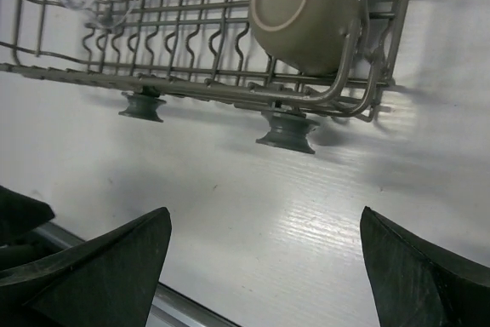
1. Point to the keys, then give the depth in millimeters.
I'd need a view that shows the keys, and this one doesn't.
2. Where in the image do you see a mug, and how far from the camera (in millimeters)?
column 304, row 16, 180 mm
